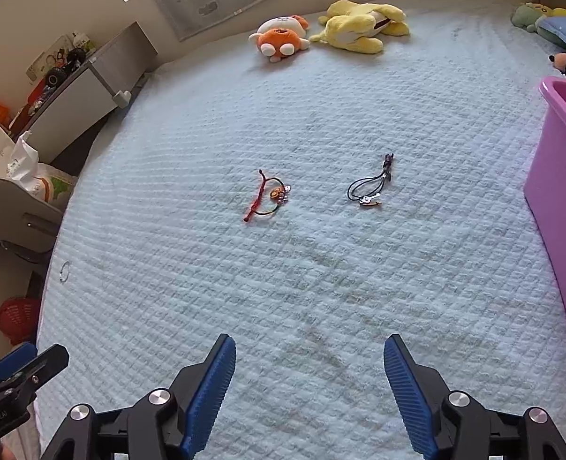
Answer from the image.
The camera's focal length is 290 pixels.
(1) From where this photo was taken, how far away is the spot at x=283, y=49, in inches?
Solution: around 25.1 in
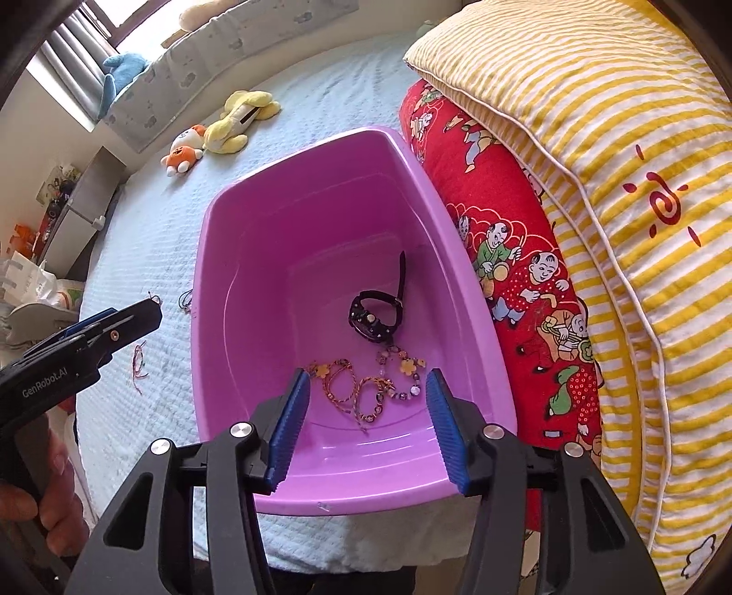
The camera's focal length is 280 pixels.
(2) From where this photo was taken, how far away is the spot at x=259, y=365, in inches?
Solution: around 12.6 in
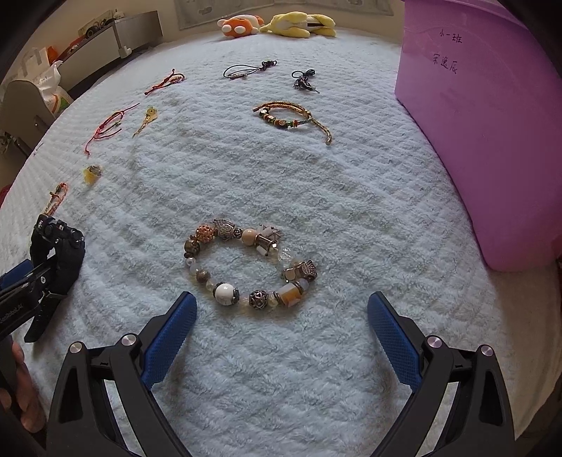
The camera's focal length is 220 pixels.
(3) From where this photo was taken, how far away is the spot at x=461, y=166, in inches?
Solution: around 5.4 in
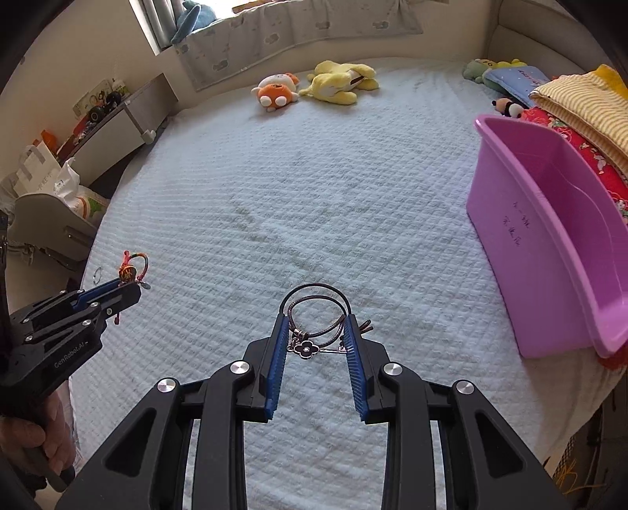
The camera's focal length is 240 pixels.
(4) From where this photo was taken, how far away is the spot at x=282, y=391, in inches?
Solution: around 11.7 in
